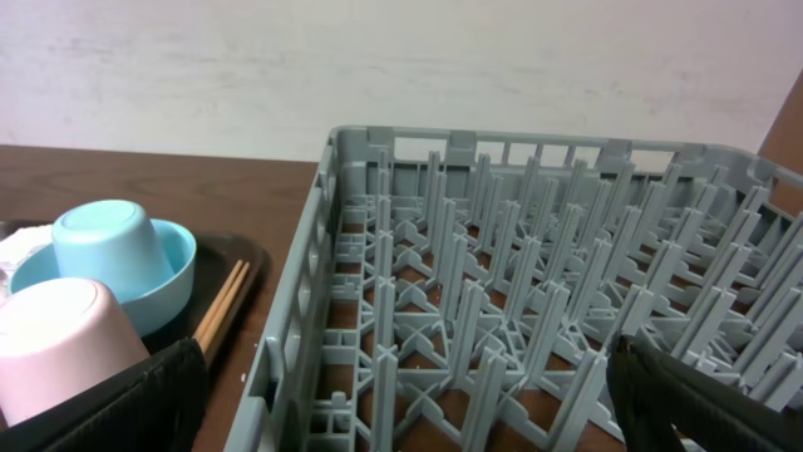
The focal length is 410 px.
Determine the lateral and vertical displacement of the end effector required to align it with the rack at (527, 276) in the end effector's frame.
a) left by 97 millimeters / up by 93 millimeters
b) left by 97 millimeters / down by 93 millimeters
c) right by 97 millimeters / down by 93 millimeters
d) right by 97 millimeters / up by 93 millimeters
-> c
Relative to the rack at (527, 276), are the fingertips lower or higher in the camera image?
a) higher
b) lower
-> b
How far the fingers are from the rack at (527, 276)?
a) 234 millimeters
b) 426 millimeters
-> a
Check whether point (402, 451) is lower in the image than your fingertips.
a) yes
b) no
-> a
